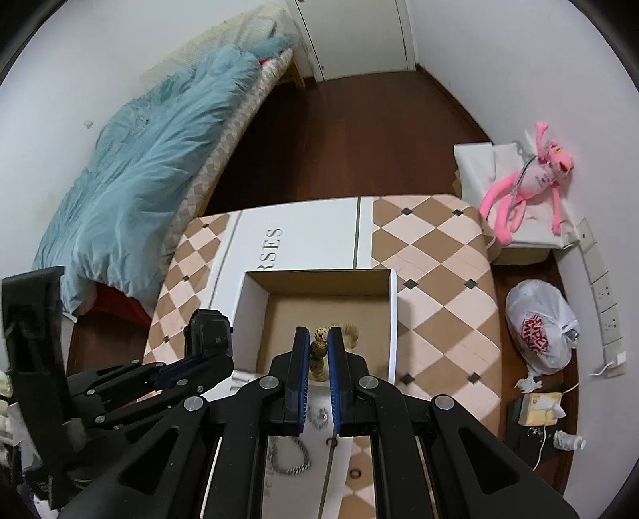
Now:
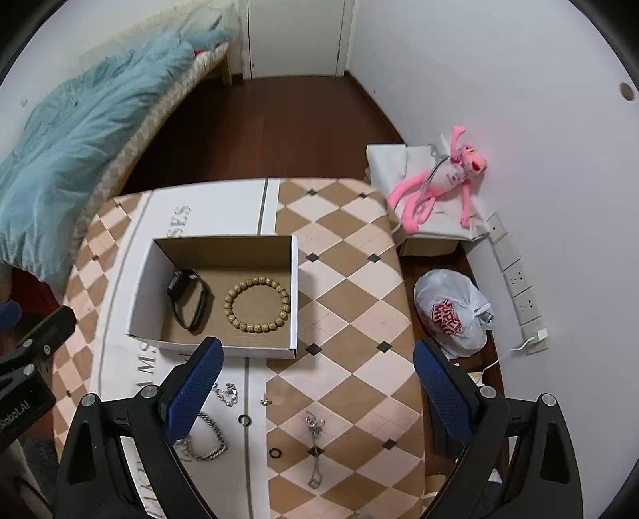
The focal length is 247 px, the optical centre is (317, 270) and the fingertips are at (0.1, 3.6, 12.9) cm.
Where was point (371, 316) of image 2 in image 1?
[464, 347]
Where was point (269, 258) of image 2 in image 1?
[367, 289]
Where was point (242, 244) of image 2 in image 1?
[340, 276]
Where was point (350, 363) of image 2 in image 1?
[440, 393]
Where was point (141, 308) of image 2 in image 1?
[238, 336]
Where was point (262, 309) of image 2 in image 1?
[359, 338]
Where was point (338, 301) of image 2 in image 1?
[434, 331]
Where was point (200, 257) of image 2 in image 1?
[295, 286]
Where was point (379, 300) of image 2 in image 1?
[474, 329]
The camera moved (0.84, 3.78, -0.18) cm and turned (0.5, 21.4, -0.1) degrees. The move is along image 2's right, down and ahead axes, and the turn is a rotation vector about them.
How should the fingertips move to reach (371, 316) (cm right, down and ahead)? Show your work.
Match in image 1: (464, 347)
Lens distortion: too large to triangulate
Depth ≈ 29.3 cm
Right of the camera ≈ 6.6 cm
Down from the camera ≈ 5.6 cm
From the fingertips = (right, down, depth) - fingertips = (6.6, 5.6, 29.3) - (0.1, 3.6, 12.9) = (6.5, 2.0, 16.4) cm
Between the fingers? no
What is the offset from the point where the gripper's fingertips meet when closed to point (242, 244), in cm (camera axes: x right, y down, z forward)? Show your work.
Match in image 1: (340, 276)
Lens distortion: small
Without the rotation = (340, 276) rotated by (-0.5, -21.4, 0.1) degrees = (246, 278)
Shift in y = 278 - 244 = 34 px
Pixels from centre = 278 - 270 = 8 px
Depth = (focal length · move down - pixels from centre · move ahead) / shift = (247 · 3.78 - 8 · (-0.18)) / 34 = (933.66 - (-1.44)) / 34 = 935.1 / 34 = 27.5 cm
Right of the camera ≈ -8.7 cm
Down from the camera ≈ -3.1 cm
From the fingertips = (right, down, depth) - fingertips = (-8.7, -3.1, 27.5) - (0.1, 3.6, 12.9) = (-8.8, -6.7, 14.6) cm
Between the fingers? no
